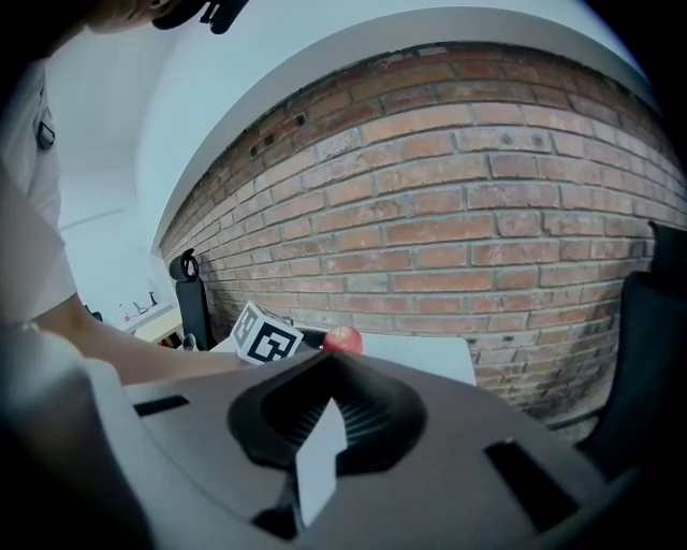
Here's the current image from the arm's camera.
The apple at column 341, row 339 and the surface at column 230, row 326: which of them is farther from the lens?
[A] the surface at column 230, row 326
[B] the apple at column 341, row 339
A
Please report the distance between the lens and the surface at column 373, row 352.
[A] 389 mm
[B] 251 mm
A
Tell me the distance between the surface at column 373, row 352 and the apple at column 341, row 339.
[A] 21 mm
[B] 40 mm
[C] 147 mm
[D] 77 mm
C
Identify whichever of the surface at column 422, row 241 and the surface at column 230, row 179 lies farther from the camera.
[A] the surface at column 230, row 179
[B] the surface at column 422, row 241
A
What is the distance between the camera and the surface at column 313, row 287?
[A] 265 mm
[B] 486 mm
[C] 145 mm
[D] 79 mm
B
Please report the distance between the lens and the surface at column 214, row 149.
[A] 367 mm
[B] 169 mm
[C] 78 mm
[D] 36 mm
A
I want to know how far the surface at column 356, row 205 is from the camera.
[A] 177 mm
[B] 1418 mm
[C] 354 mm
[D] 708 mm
C
